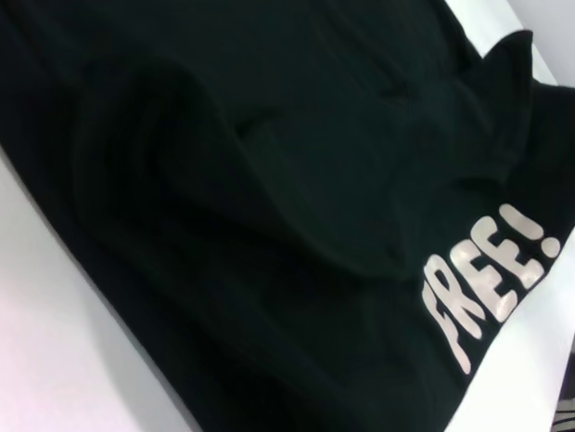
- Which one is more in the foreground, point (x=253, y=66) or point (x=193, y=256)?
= point (x=193, y=256)
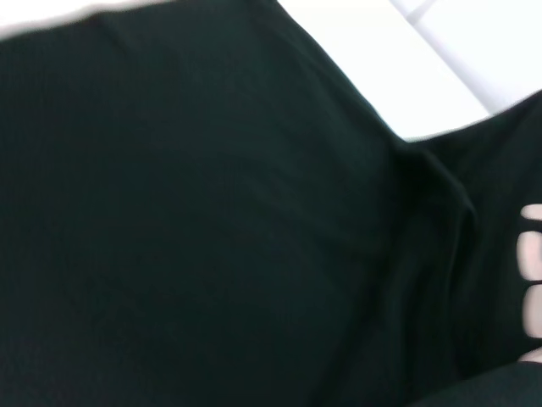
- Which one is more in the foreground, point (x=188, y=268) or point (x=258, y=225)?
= point (x=188, y=268)
